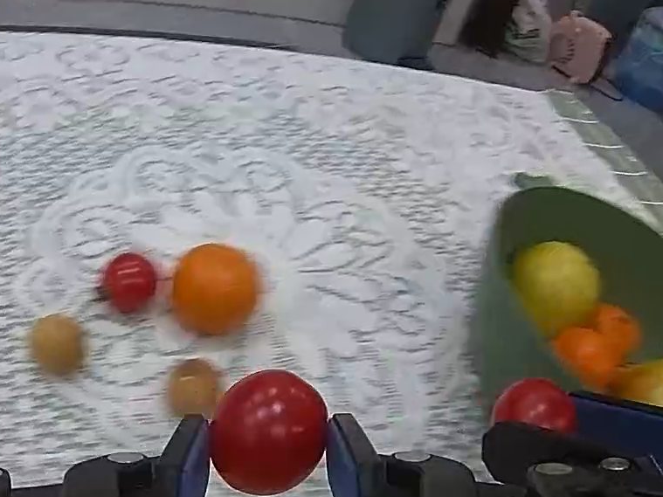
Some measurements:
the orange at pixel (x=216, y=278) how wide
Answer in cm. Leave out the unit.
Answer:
4.3
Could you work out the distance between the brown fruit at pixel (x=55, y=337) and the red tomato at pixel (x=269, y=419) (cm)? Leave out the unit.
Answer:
16.8
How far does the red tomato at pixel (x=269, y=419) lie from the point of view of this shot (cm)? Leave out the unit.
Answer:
14.7
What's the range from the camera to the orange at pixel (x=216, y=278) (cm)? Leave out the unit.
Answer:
31.7
